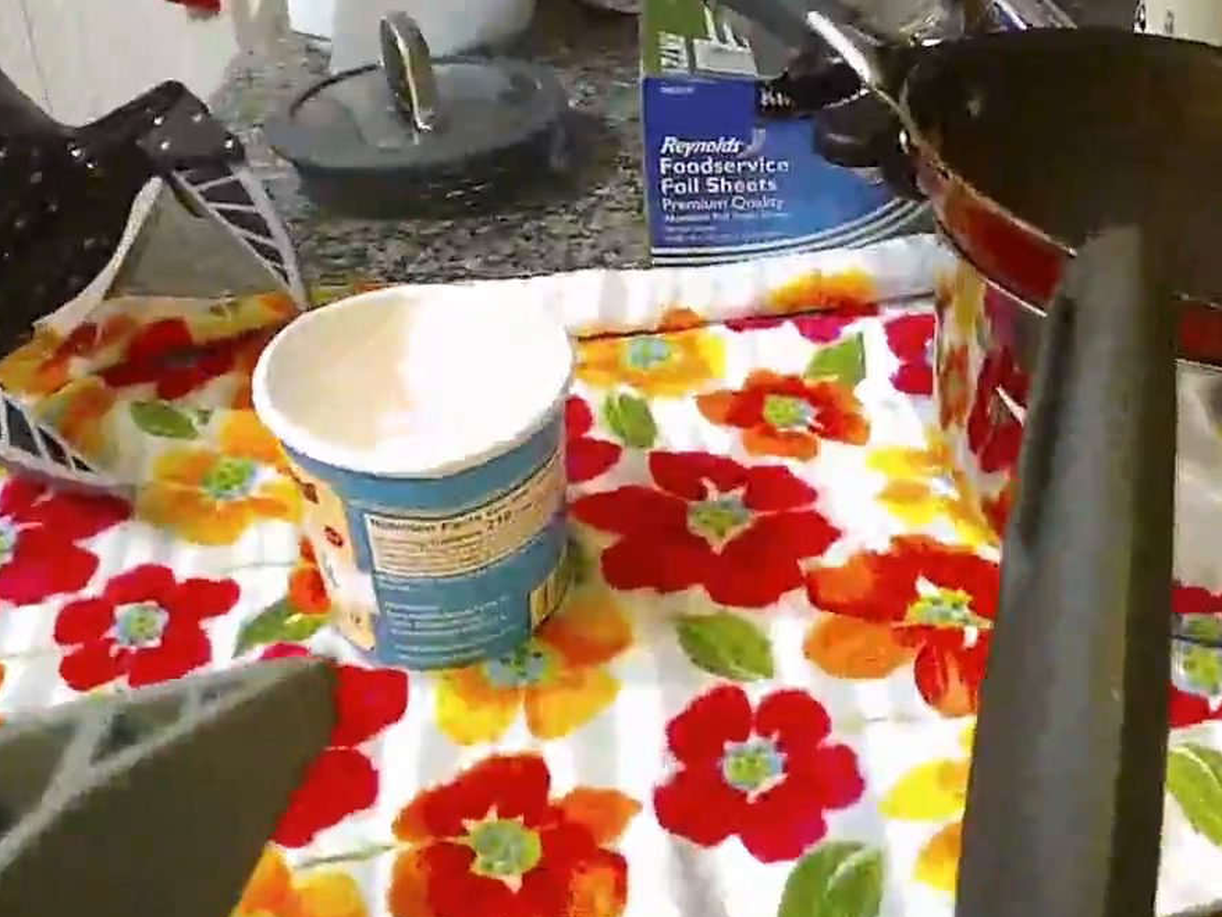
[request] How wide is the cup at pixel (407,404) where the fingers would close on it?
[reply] 2.8 inches
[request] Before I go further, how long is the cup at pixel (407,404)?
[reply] 4.5 inches
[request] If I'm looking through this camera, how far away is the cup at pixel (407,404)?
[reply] 15.6 inches
